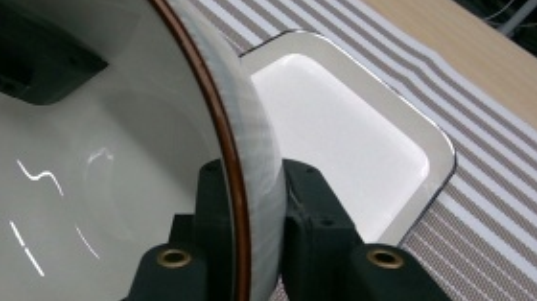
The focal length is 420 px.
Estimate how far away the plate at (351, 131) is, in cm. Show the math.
Physical size ≈ 15.4 cm
Edge pixels: (263, 45), (426, 208)
Size in pixels = √((426 − 263)² + (208 − 45)²) = 231 px
Depth = focal length × physical size / size in pixels = 420 × 15.4 / 231 = 28.0 cm
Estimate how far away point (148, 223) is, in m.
0.141
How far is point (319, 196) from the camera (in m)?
0.085
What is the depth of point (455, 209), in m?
0.276
